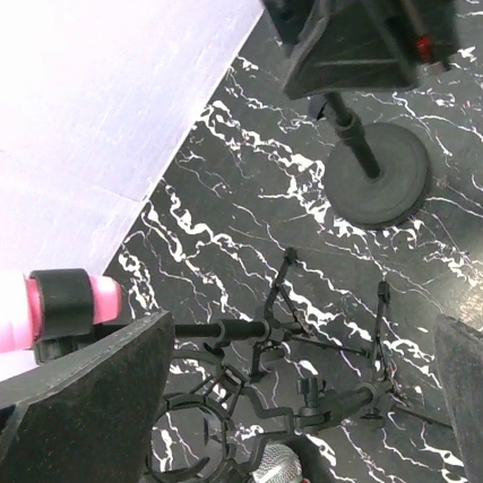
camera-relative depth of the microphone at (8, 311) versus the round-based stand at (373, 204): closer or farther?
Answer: closer
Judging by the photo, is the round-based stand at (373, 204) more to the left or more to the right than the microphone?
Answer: right
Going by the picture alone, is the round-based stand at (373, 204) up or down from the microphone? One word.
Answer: up
